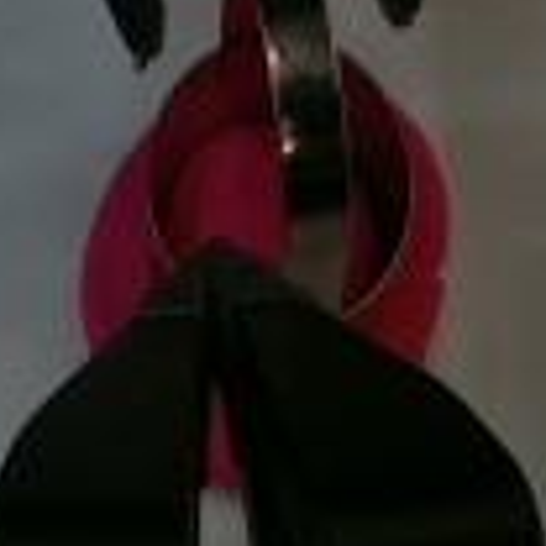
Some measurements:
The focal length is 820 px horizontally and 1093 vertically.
> Is the surface at x=18, y=233 less than 500 mm away from where the picture was taken?
Yes
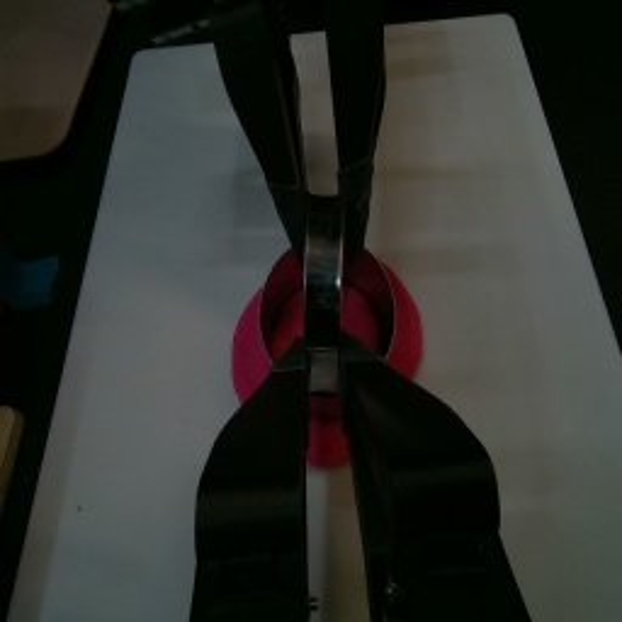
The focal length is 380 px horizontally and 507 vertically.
> Is the surface at x=479, y=404 less than 230 mm away from where the picture was taken?
Yes
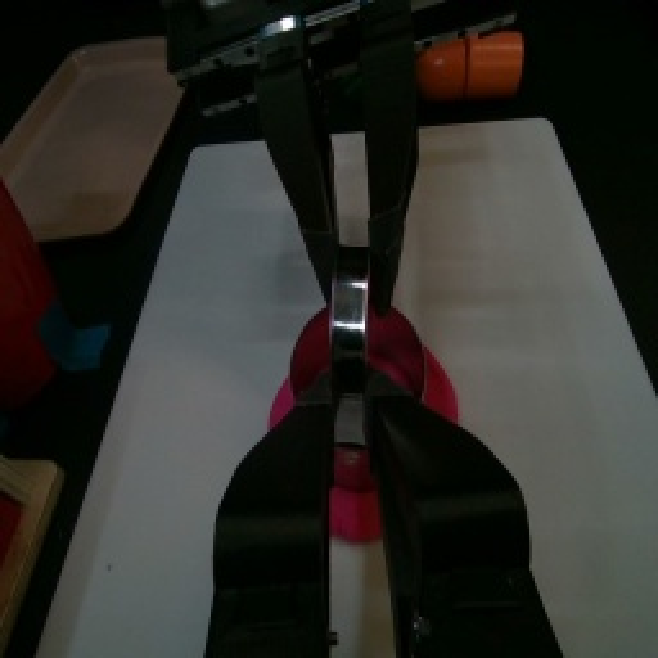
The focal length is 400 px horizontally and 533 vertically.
> Is the white cutting board at x=512, y=309 less than 300 mm away from where the picture was taken?
Yes
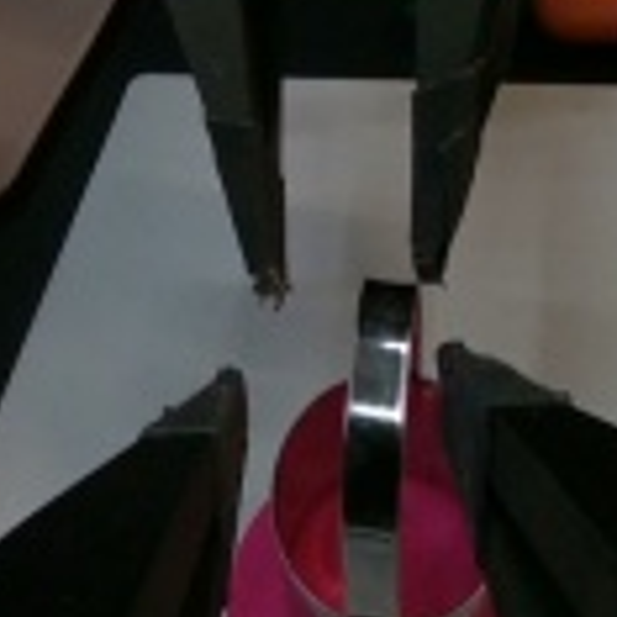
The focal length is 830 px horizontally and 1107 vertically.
> Is the surface at x=466, y=271 less than 200 mm away from where the picture was taken?
No
